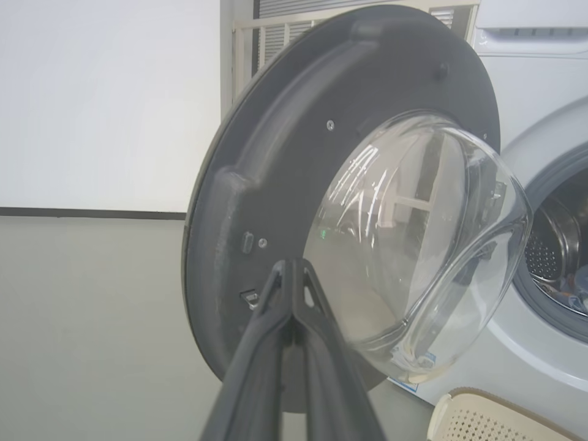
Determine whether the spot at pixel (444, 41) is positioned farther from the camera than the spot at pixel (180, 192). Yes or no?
No.
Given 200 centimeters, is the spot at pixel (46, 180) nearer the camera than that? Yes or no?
Yes.
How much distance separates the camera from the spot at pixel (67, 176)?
The camera is 120.7 centimeters from the spot at pixel (67, 176).
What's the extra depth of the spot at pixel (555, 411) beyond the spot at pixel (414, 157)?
Roughly 23.6 centimeters.
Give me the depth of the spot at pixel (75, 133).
115.3 centimeters, roughly.
